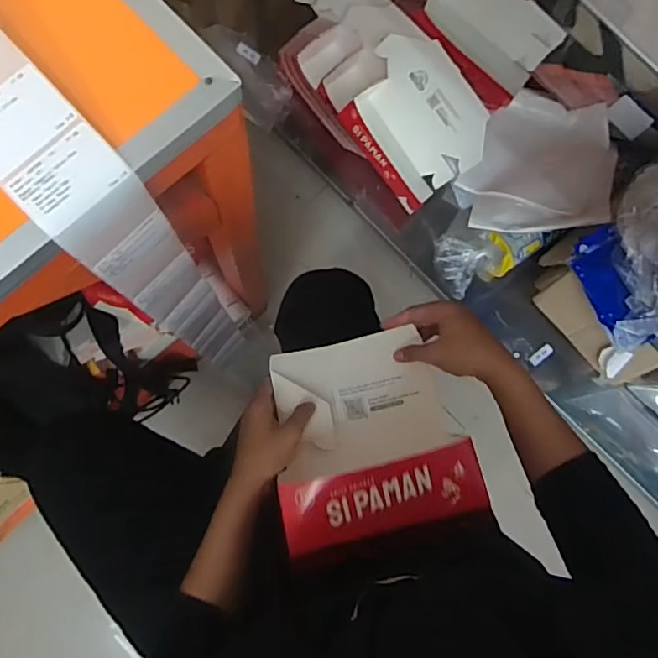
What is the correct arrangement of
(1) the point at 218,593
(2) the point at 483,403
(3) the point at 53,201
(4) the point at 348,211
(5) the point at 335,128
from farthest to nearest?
1. (4) the point at 348,211
2. (5) the point at 335,128
3. (2) the point at 483,403
4. (1) the point at 218,593
5. (3) the point at 53,201

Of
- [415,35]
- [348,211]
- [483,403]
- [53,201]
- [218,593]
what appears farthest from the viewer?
[348,211]

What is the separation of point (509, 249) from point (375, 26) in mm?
491

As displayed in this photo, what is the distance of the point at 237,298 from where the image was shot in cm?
94.2

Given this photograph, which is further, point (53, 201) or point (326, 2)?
point (326, 2)

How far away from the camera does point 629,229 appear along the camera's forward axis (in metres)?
0.92

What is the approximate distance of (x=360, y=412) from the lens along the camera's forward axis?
594 millimetres

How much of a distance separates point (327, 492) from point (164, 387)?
61.0 cm

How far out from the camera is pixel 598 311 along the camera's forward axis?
956 mm

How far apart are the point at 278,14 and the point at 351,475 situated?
4.592 ft

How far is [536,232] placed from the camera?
3.492 ft

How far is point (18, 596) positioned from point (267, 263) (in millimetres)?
946

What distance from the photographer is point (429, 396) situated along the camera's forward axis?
1.898 feet

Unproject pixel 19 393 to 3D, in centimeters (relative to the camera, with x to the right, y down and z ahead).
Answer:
(-45.9, 9.5, 82.3)

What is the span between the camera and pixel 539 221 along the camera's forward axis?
105.1cm

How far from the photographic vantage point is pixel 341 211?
1.24 meters

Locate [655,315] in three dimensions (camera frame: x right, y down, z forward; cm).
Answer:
(52.4, -2.2, 89.3)

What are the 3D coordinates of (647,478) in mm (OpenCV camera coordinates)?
(675, 317, 1176)

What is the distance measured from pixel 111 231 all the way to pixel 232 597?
0.33m

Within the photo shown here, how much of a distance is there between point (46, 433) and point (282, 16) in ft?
4.04

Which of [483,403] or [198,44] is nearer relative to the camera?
[198,44]

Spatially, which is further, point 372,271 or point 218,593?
point 372,271

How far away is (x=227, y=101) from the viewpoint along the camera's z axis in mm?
356
